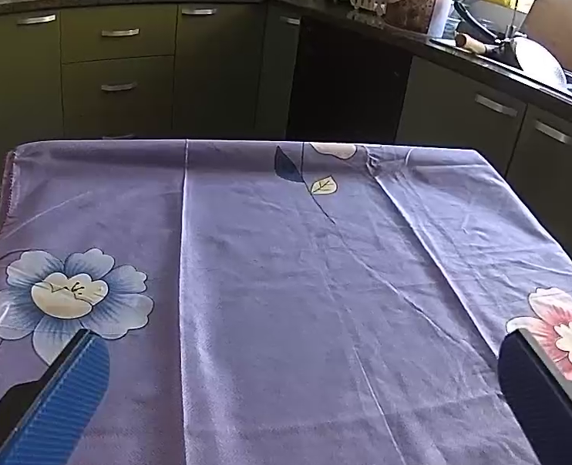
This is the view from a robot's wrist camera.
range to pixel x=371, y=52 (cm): 139.7
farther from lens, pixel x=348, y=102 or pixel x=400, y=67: pixel x=348, y=102
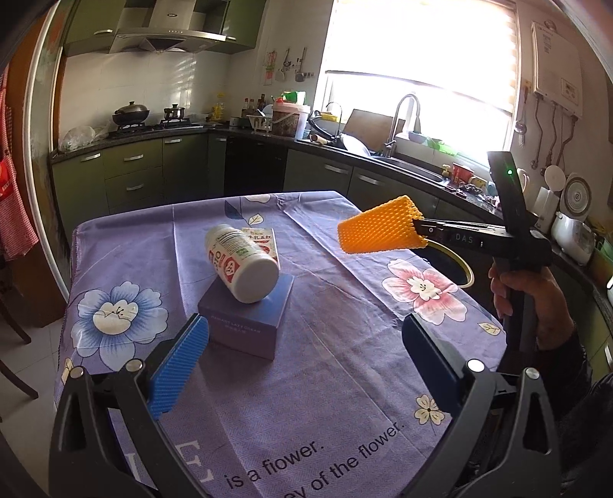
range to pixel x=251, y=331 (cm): 19.7
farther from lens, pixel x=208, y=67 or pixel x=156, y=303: pixel x=208, y=67
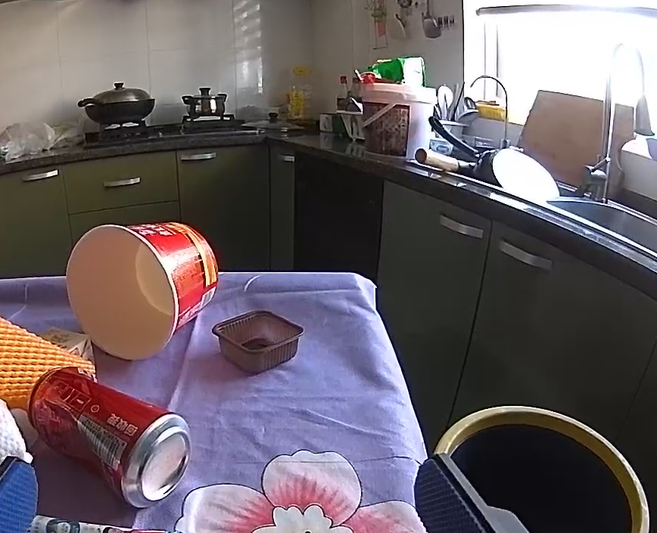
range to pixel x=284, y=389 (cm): 39.1
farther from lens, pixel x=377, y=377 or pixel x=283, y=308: pixel x=283, y=308
